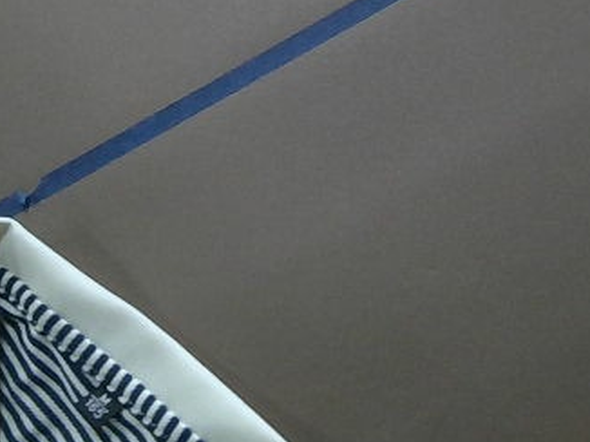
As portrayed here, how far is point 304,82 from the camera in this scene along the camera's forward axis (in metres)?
0.358

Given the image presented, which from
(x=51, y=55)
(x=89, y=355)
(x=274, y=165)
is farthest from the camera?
(x=51, y=55)

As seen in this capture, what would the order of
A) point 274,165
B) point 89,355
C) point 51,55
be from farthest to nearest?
point 51,55 → point 274,165 → point 89,355

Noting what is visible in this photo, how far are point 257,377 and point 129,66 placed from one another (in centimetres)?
14.9

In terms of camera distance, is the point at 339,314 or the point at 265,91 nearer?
the point at 339,314

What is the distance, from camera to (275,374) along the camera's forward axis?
0.335 m

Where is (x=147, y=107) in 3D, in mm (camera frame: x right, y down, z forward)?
(-65, -50, 365)

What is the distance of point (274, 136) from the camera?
0.354 meters

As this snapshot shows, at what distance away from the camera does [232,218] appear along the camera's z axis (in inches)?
13.77

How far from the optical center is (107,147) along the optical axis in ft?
1.193

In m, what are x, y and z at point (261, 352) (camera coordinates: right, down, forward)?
(-0.014, 0.053, 0.337)

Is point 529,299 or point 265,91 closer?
point 529,299

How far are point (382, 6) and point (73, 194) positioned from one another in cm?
15.7

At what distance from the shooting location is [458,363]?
0.326 metres

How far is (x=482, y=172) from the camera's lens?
1.114 ft

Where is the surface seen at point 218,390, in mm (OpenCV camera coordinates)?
(-30, 65, 321)

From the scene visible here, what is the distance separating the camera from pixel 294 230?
345 mm

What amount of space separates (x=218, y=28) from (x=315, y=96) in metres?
0.055

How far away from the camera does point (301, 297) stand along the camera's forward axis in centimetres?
33.9

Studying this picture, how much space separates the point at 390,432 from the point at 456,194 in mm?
97

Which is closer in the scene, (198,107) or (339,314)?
(339,314)

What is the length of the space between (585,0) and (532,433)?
0.571 ft

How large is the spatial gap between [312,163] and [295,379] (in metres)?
0.088
